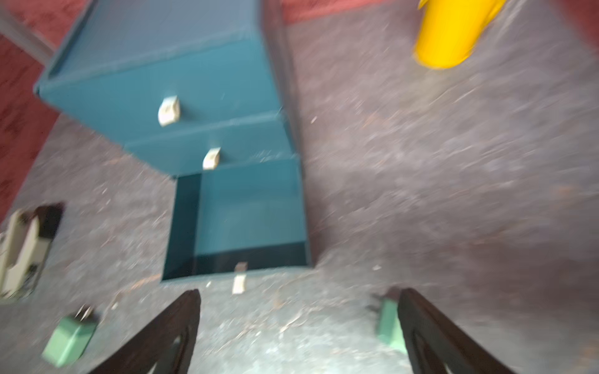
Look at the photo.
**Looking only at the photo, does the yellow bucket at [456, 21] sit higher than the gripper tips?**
Yes.

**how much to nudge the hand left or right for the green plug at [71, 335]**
It comes to 12.1 inches to the left.

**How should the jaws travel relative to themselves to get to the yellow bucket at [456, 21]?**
You'd move 9.3 inches to the right, 5.9 inches up and 12.5 inches forward.

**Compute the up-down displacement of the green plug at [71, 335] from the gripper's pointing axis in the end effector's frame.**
You need 8.4 inches down.

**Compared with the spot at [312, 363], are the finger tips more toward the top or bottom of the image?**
The finger tips are closer to the top edge than the spot at [312, 363].

